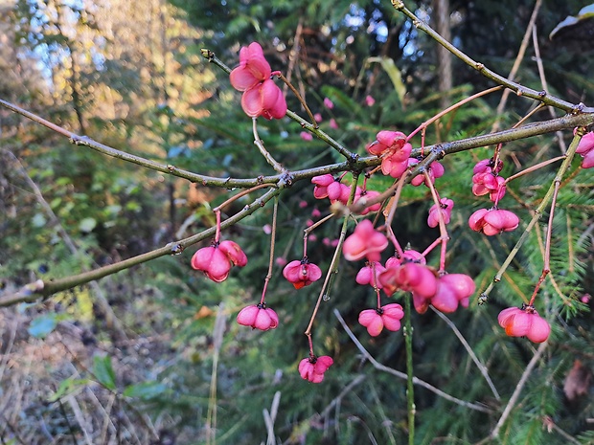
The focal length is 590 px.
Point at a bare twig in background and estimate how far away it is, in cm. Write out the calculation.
Pixel: (404, 376)
Edge pixels: (333, 311), (491, 411)
Size in the image = sqrt((491 - 333)**2 + (411 - 311)**2) = 187 px
Real size ~ 8.5 cm
Distance from the camera = focal length * real size / size in the image = 590 * 8.5 / 187 = 26.8 cm
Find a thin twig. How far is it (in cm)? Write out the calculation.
Pixel: (536, 211)
Edge pixels: (485, 297), (582, 130)
Size in the image = sqrt((582 - 485)**2 + (297 - 130)**2) = 193 px
Real size ~ 5.0 cm
Distance from the camera = focal length * real size / size in the image = 590 * 5.0 / 193 = 15.3 cm
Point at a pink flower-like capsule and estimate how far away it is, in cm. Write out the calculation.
Pixel: (218, 259)
Edge pixels: (192, 266), (244, 254)
Size in the image = sqrt((244 - 192)**2 + (266 - 254)**2) = 53 px
Real size ~ 1.4 cm
Distance from the camera = focal length * real size / size in the image = 590 * 1.4 / 53 = 15.6 cm
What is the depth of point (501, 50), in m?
0.363
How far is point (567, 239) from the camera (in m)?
0.212
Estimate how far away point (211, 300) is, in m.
0.375
